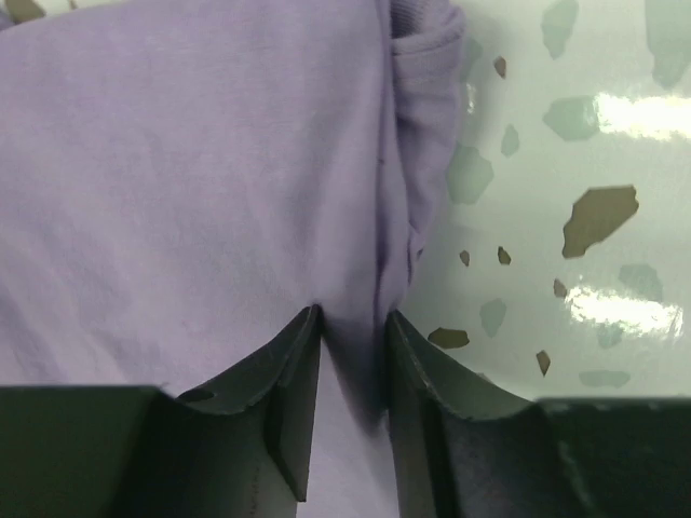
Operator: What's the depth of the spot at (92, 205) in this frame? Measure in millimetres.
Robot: 164 mm
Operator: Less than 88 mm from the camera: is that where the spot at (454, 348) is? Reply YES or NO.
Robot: NO
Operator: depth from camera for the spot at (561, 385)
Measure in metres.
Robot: 0.141 m
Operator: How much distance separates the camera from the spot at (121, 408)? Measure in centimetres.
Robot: 3.3 cm
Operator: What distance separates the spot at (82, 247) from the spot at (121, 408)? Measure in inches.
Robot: 6.6 in
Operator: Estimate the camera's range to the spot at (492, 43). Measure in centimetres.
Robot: 11.5 cm
